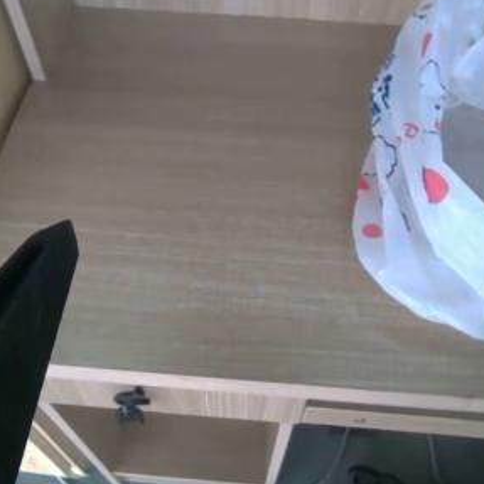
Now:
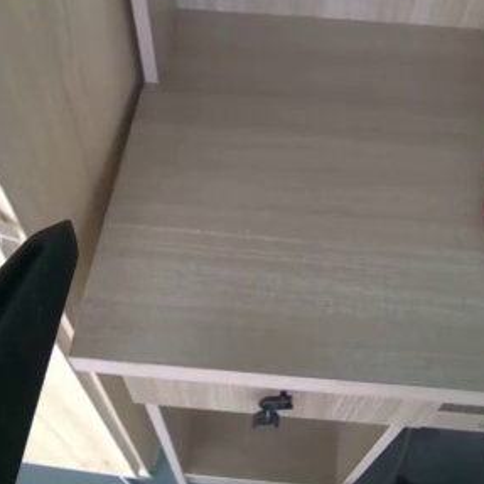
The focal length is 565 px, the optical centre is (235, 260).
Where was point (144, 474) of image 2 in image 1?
[78, 473]
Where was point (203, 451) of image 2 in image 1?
[130, 450]
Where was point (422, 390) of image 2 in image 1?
[265, 384]
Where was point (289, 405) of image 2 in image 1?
[145, 400]
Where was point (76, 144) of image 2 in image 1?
out of view
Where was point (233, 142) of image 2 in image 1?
[112, 139]
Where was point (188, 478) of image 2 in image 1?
[119, 476]
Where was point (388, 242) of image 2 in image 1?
[253, 236]
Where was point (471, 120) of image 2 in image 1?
[356, 115]
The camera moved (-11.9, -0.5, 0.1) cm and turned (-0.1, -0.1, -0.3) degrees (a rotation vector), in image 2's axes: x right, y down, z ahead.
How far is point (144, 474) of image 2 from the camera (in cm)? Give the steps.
Same point in image 1: (78, 473)
Lens distortion: small
Without the rotation = (78, 473) rotated by (0.1, 0.1, 0.3) degrees = (78, 471)
Disparity in x = 78 − 144 = -66 px
Pixels from centre = 78 − 235 = -157 px
Depth = (focal length × move right − pixels from centre × move ahead) ÷ disparity = (565 × (-11.9) − (-157) × 0.1) ÷ (-66) = (-6723.5 − (-15.7)) ÷ (-66) = -6707.8 ÷ (-66) = 101.6 cm
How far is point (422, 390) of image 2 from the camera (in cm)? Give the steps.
Same point in image 1: (265, 384)
Lens distortion: small
Without the rotation = (265, 384) rotated by (0.1, 0.1, 0.3) degrees = (265, 383)
Disparity in x = 265 − 422 = -157 px
Pixels from centre = 265 − 235 = 30 px
Depth = (focal length × move right − pixels from centre × move ahead) ÷ disparity = (565 × (-11.9) − 30 × 0.1) ÷ (-157) = (-6723.5 − 3) ÷ (-157) = -6726.5 ÷ (-157) = 42.8 cm
